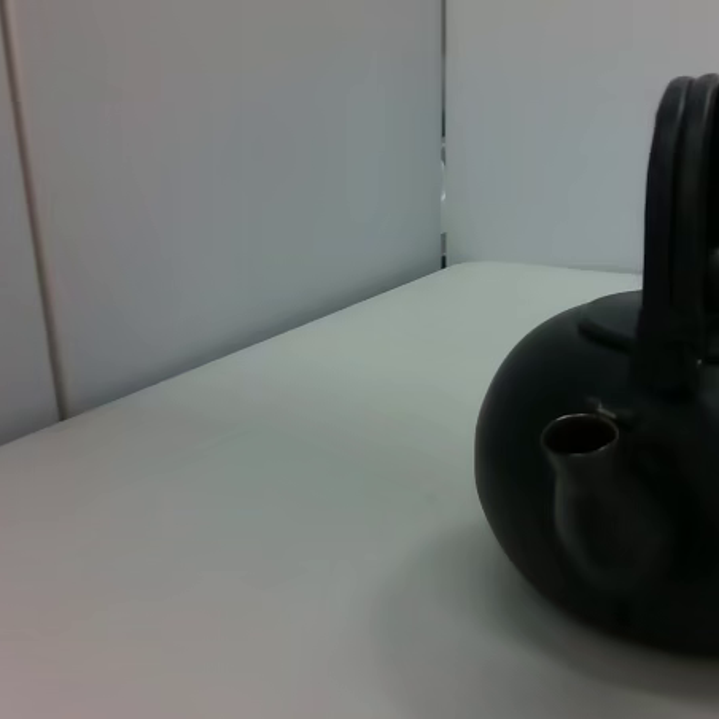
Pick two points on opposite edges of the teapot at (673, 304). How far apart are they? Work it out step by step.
Actual size ~ 15.3 cm
Edge pixels: (673, 81), (673, 651)
Size in pixels = 651 - 81 = 570 px
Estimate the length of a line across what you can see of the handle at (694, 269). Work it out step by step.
Actual size ~ 8.6 cm
Edge pixels: (685, 396), (709, 74)
Size in pixels = sqrt((709 - 685)**2 + (396 - 74)**2) = 323 px
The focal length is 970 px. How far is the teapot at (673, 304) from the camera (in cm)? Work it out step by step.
Depth = focal length * actual size / size in pixels = 970 * 15.3 / 570 = 26.0 cm
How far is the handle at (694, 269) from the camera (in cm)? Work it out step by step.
Depth = focal length * actual size / size in pixels = 970 * 8.6 / 323 = 25.8 cm
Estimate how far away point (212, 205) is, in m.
0.555
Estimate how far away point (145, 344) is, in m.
0.526
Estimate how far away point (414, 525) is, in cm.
36.1
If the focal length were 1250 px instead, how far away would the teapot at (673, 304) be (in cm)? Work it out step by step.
Depth = focal length * actual size / size in pixels = 1250 * 15.3 / 570 = 33.6 cm
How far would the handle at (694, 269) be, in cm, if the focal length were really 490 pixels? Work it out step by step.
Depth = focal length * actual size / size in pixels = 490 * 8.6 / 323 = 13.0 cm
